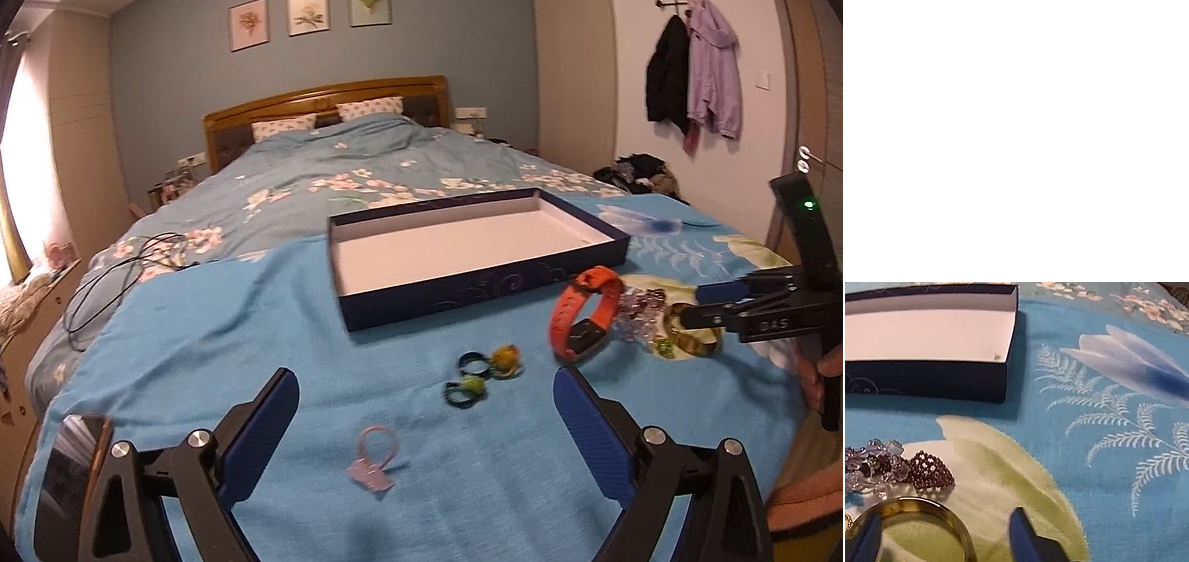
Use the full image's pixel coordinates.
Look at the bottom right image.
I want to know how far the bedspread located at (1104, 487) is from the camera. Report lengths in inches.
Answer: 5.9 in
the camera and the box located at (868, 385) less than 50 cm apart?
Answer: yes
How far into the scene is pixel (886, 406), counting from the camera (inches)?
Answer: 7.4 in
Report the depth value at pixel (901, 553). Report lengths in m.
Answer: 0.113 m
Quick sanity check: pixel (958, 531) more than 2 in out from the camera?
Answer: yes
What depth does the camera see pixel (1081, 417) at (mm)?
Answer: 193 mm
